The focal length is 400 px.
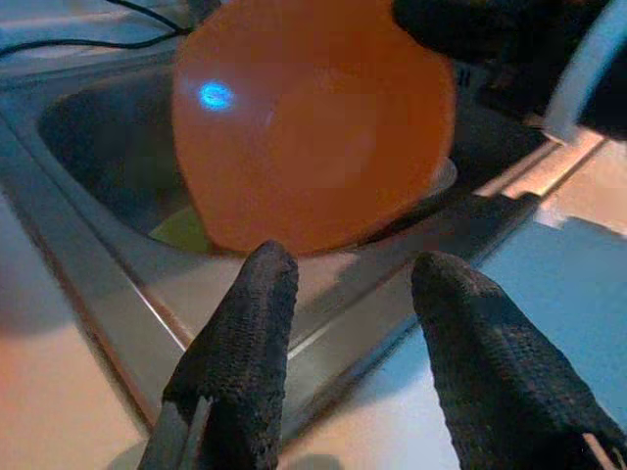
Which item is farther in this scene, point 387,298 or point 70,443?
point 387,298

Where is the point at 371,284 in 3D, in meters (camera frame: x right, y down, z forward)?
(0.021, 0.020, 0.166)

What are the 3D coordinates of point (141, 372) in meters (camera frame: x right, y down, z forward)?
(-0.060, 0.045, 0.130)

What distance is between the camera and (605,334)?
159 mm

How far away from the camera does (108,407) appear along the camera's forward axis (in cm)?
12.4

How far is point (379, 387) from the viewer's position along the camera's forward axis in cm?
13.4

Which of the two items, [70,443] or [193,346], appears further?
[70,443]

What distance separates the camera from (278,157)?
0.257m

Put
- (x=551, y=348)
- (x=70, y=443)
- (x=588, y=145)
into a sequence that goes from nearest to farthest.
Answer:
(x=551, y=348)
(x=70, y=443)
(x=588, y=145)

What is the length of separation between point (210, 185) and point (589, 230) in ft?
0.737

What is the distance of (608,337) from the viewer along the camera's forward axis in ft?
0.518

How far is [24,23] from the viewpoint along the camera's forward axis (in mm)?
398

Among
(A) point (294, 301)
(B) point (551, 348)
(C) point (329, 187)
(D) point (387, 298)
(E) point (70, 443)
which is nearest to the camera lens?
(B) point (551, 348)

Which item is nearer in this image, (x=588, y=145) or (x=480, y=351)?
(x=480, y=351)

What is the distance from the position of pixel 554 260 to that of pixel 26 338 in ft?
0.755

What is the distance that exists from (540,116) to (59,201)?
24.2 cm

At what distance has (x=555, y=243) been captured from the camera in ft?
0.668

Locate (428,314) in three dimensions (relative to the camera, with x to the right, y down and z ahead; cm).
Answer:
(2.4, 1.8, 9.0)

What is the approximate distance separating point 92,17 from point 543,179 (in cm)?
48.3

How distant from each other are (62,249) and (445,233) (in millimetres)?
182

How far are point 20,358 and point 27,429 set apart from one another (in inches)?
1.16

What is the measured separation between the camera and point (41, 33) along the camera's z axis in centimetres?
40.8

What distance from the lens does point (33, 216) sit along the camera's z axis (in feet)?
0.657
